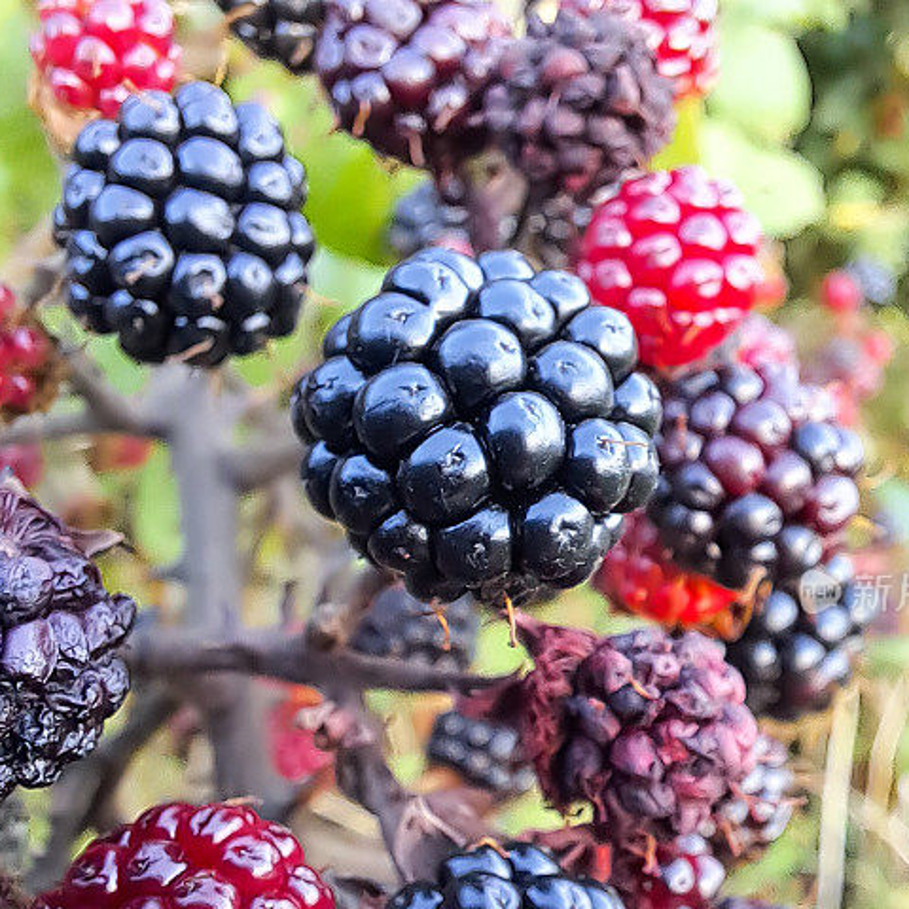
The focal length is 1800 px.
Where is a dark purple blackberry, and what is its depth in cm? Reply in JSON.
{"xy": [480, 428], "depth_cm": 9.6}
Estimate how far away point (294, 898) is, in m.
0.10
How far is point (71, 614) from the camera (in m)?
0.09
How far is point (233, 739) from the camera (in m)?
0.12
